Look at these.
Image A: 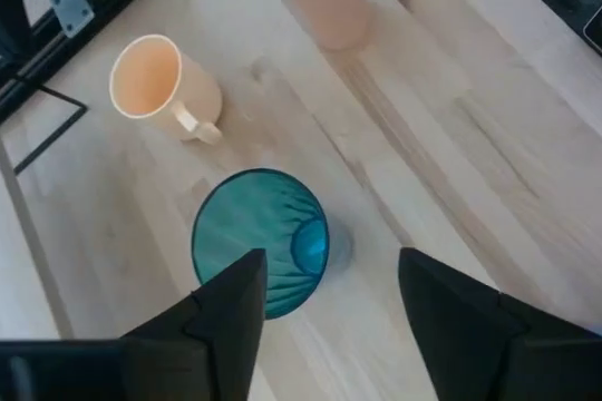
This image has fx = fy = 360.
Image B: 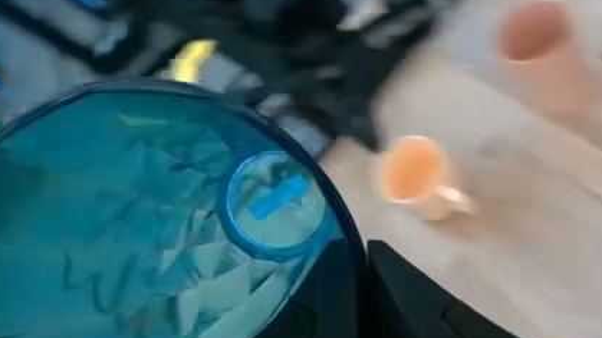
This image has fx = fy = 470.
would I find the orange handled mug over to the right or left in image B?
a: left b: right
b: right

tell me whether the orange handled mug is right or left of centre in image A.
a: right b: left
b: left

